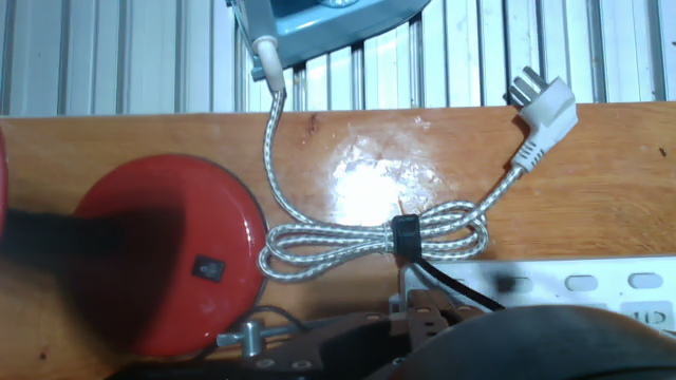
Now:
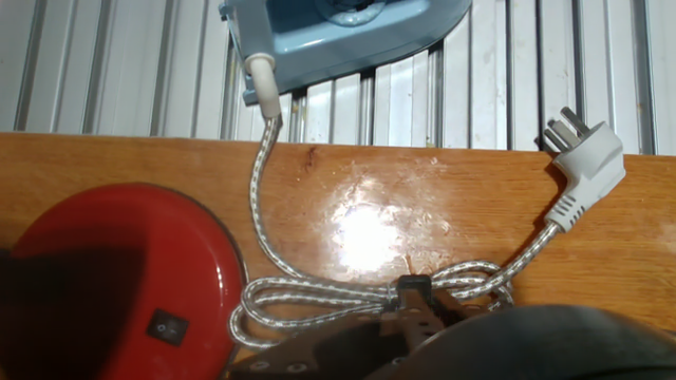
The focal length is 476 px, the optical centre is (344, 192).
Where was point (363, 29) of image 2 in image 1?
[352, 8]
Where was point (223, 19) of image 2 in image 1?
[228, 5]
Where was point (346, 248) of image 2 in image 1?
[348, 198]
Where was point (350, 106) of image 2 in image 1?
[343, 75]
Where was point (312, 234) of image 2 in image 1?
[318, 188]
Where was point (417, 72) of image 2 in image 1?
[400, 42]
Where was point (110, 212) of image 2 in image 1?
[151, 179]
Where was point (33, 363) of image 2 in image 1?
[101, 304]
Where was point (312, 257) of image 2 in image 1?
[320, 206]
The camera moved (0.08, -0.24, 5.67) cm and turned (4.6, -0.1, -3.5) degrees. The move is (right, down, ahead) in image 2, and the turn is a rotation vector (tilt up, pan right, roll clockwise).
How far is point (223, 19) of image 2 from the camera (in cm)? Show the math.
Same point in image 1: (228, 5)
Lens distortion: small
With the camera's turn undone = (228, 5) rotated by (-4.6, 0.1, 3.5) degrees = (242, 41)
Shift in y = 41 − 19 = 22 px
Pixels from centre = 41 − 192 = -151 px
Depth = (focal length × move down − pixels from centre × move ahead) / shift = (476 × (-0.24) − (-151) × 5.67) / 22 = (-114.24 − (-856.17)) / 22 = 741.93 / 22 = 33.7 cm
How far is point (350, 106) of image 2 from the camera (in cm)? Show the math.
Same point in image 1: (343, 75)
Lens distortion: small
With the camera's turn undone = (343, 75) rotated by (-4.6, 0.1, 3.5) degrees = (350, 115)
Shift in y = 115 − 106 = 9 px, too small to triangulate
Depth ≈ 31.7 cm
